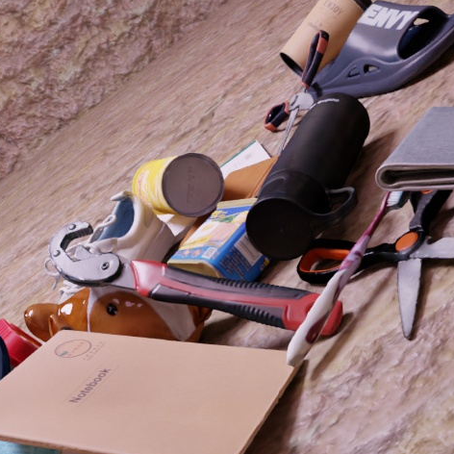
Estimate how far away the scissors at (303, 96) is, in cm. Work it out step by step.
Edge pixels: (328, 33), (269, 131)
Actual size across the view ≈ 14.6 cm
Apparent size = sqrt((328 - 269)^2 + (131 - 33)^2) = 114 px
Focal length ≈ 880 px
Distance = focal length * actual size / apparent size = 880 * 14.6 / 114 = 112.7 cm
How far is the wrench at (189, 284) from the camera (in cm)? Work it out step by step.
Edge pixels: (50, 243), (336, 330)
Actual size across the view ≈ 23.8 cm
Apparent size = sqrt((336 - 50)^2 + (330 - 243)^2) = 299 px
Distance = focal length * actual size / apparent size = 880 * 23.8 / 299 = 70.0 cm
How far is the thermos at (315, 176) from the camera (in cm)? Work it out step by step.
Edge pixels: (362, 103), (270, 258)
Actual size across the view ≈ 16.6 cm
Apparent size = sqrt((362 - 270)^2 + (258 - 103)^2) = 180 px
Distance = focal length * actual size / apparent size = 880 * 16.6 / 180 = 81.2 cm
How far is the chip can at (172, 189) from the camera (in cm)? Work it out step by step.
Edge pixels: (131, 185), (224, 185)
Actual size across the view ≈ 10.7 cm
Apparent size = 224 - 131 = 93 px
Distance = focal length * actual size / apparent size = 880 * 10.7 / 93 = 101.2 cm
